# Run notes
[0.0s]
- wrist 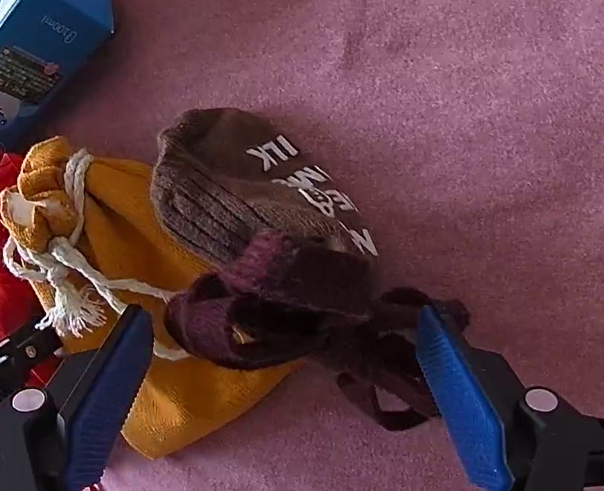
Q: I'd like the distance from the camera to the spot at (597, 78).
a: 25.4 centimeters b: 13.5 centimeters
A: b: 13.5 centimeters
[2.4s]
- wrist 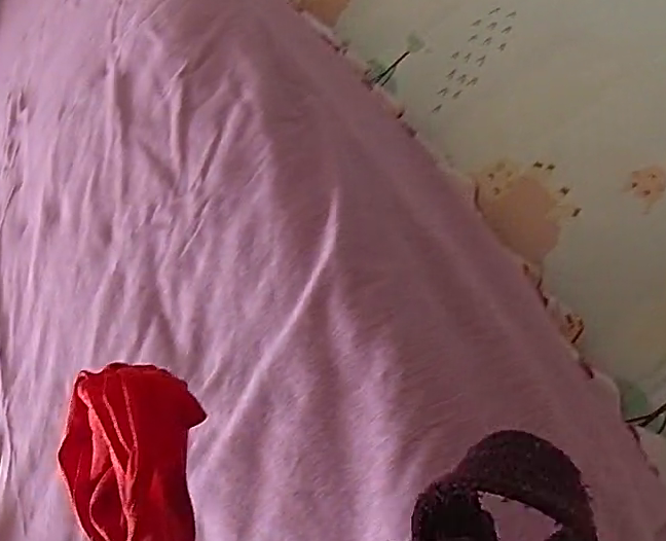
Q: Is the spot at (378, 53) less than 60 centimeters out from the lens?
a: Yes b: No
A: b: No
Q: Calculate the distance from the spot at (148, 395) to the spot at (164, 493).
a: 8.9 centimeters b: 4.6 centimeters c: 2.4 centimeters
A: c: 2.4 centimeters
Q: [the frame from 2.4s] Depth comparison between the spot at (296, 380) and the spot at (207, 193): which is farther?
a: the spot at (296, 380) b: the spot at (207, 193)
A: b: the spot at (207, 193)
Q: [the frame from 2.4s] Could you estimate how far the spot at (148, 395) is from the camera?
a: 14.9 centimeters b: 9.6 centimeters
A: a: 14.9 centimeters
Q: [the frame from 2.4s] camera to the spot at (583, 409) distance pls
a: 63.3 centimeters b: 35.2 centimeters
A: b: 35.2 centimeters
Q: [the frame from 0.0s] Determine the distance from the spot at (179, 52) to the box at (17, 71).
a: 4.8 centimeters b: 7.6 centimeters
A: b: 7.6 centimeters
